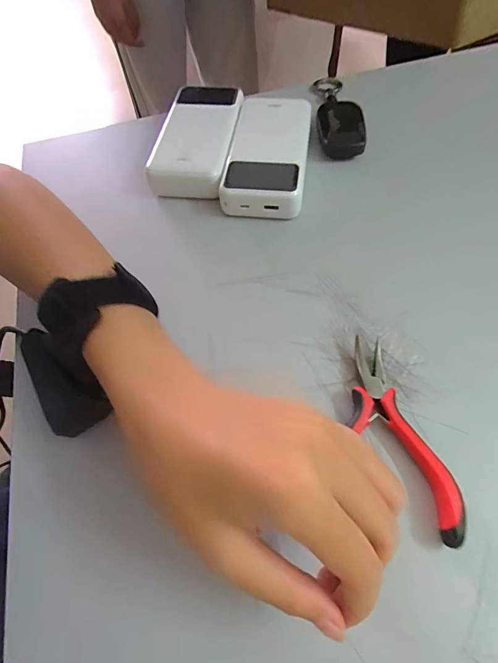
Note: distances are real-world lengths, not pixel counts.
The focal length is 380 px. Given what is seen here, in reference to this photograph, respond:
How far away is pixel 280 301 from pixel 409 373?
101mm

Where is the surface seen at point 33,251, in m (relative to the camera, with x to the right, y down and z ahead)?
(-0.139, -0.052, 0.242)

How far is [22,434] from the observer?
0.801ft

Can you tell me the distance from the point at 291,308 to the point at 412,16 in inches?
21.19

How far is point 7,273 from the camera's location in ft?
0.791

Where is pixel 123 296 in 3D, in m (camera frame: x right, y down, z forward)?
(-0.068, -0.019, 0.204)

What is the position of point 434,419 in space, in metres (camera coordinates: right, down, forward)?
(0.115, 0.055, 0.234)

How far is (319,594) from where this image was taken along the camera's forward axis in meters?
0.146

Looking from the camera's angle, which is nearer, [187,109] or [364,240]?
[187,109]

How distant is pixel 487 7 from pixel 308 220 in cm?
38.8

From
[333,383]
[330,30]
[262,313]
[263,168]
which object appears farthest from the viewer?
[330,30]

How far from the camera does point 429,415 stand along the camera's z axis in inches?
9.19

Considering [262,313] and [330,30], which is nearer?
[262,313]

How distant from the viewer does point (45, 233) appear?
240mm

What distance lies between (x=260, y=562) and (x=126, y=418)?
8.3 cm

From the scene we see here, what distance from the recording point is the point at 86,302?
19.9 cm

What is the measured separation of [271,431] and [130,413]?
66mm

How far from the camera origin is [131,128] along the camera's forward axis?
0.397m

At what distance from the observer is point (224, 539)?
0.142m

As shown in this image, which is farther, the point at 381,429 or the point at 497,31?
the point at 497,31

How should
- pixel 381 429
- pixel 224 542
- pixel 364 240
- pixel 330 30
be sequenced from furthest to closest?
pixel 330 30 → pixel 364 240 → pixel 381 429 → pixel 224 542

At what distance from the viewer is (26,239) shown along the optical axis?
0.794 feet

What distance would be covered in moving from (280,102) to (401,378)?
0.941ft
